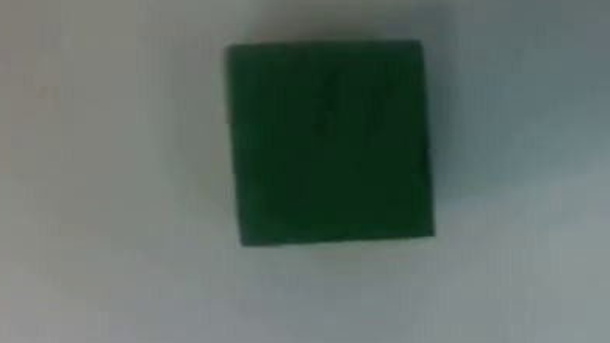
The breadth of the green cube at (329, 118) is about five centimetres.
